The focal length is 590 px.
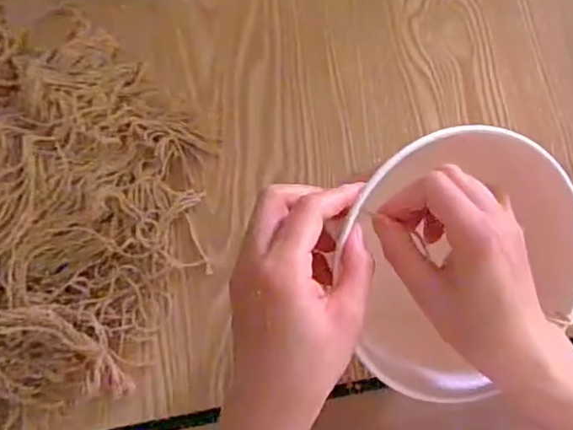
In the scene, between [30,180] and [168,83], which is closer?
[30,180]

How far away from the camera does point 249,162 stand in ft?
1.778

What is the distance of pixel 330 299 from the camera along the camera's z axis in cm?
30.8

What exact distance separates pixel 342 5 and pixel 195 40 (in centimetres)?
14.1

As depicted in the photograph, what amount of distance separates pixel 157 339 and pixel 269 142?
189mm

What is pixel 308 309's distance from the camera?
0.298m

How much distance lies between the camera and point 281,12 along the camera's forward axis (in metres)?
0.572

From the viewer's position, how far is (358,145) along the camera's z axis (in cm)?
52.2

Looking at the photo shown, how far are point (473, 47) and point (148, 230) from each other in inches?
12.83

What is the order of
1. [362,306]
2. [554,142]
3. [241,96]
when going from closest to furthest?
1. [362,306]
2. [554,142]
3. [241,96]

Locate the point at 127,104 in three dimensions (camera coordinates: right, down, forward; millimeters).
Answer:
(-132, -96, 557)

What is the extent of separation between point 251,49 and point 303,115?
0.084 m

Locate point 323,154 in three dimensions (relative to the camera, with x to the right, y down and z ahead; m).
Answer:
(0.034, -0.053, 0.528)

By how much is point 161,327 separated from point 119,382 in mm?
51

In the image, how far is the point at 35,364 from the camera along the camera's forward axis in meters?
0.521

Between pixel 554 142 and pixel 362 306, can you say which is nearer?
pixel 362 306

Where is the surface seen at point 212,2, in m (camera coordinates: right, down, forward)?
(-0.066, -0.201, 0.589)

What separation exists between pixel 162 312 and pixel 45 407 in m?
0.114

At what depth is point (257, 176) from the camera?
0.536 meters

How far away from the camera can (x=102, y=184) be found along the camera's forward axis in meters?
0.525

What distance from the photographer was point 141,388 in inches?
20.31

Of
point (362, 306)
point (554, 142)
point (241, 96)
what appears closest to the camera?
point (362, 306)
